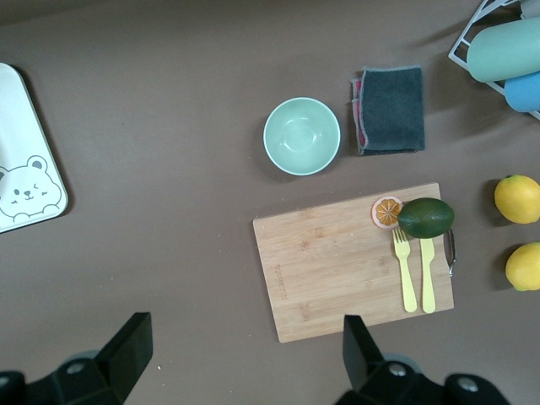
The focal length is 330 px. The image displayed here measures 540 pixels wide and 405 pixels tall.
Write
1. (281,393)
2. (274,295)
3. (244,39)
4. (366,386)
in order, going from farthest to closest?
(281,393) > (274,295) > (244,39) > (366,386)

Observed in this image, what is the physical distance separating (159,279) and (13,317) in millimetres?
286

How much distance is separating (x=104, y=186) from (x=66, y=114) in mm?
137

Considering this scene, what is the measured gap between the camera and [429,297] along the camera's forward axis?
1.921 ft

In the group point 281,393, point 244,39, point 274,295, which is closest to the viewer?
point 244,39

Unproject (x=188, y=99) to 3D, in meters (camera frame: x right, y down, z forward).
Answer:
(-0.142, -0.179, 0.555)

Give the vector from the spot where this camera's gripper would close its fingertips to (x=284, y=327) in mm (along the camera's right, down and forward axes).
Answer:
(34, 168, 435)

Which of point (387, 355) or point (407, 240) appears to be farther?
point (387, 355)

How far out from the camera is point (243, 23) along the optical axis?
21.21 inches

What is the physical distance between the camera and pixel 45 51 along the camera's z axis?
0.544 meters

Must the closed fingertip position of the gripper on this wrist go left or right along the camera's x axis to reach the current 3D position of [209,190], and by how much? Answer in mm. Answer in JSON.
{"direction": "left", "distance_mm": 99}

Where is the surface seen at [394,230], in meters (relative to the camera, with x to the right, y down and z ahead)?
(0.214, 0.047, 0.569)

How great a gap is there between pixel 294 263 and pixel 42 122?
1.651ft

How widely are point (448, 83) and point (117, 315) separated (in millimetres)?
724

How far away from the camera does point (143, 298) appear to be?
60.4cm

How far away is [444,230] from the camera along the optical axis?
516 millimetres

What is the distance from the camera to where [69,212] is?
58.2cm

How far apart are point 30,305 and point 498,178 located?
88.3cm

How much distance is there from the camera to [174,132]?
56.3 centimetres

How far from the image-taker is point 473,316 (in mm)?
608

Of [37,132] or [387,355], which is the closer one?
[37,132]

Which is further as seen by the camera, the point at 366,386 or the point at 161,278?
the point at 161,278

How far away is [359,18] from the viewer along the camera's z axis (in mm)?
538

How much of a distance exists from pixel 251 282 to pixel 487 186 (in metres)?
0.456

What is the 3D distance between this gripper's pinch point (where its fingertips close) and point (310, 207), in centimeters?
41.7

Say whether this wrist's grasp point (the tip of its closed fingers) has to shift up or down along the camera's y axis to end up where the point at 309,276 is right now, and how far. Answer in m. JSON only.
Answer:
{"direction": "down", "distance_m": 0.070}

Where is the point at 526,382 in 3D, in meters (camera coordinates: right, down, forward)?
(0.492, 0.345, 0.627)
